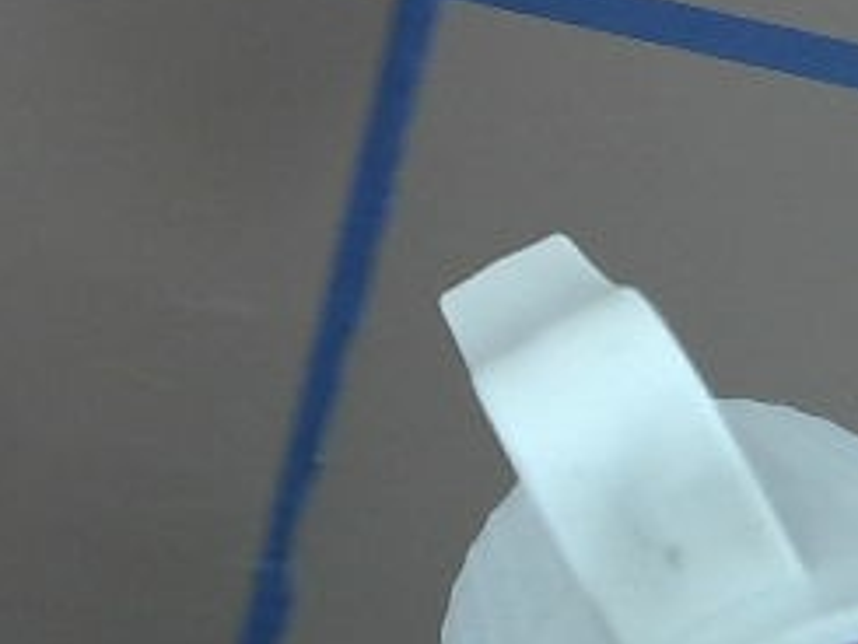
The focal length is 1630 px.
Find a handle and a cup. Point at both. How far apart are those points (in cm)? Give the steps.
Handle: at (642, 488), depth ~ 15.2 cm
Cup: at (688, 544), depth ~ 14.7 cm
Gap in the image plane ~ 0.5 cm
Depth gap = 15.2 - 14.7 = 0.5 cm
Straight-line distance = sqrt(gap in the image plane**2 + depth gap**2) = sqrt(0.5**2 + 0.5**2) = 0.7 cm
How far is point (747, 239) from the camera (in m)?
0.363
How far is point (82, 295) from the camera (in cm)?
35.5
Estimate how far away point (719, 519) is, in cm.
14.6
